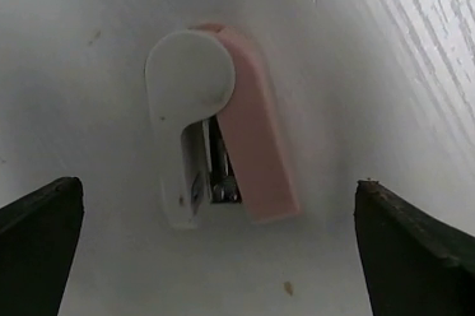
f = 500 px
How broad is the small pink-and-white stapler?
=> About 37 millimeters, judging by the image.
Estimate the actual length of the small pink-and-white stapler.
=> 56 millimeters or so.
